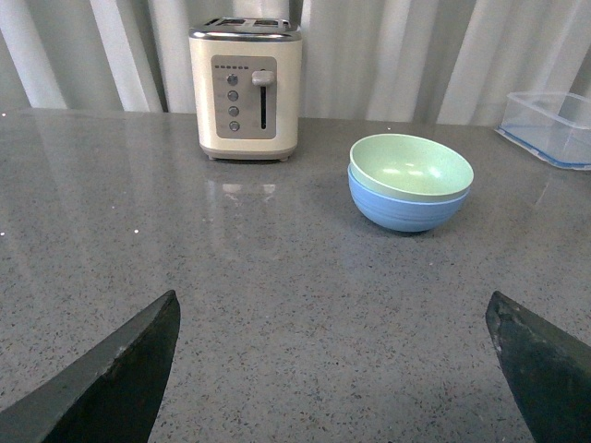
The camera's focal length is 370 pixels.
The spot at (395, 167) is 43 millimeters above the table.
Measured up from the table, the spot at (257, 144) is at 38 millimeters.
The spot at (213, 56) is 153 millimeters above the table.
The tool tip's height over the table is 154 millimeters.
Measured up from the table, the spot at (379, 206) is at 40 millimeters.
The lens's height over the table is 226 millimeters.
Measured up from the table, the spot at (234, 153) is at 23 millimeters.
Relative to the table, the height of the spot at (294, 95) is 105 millimeters.
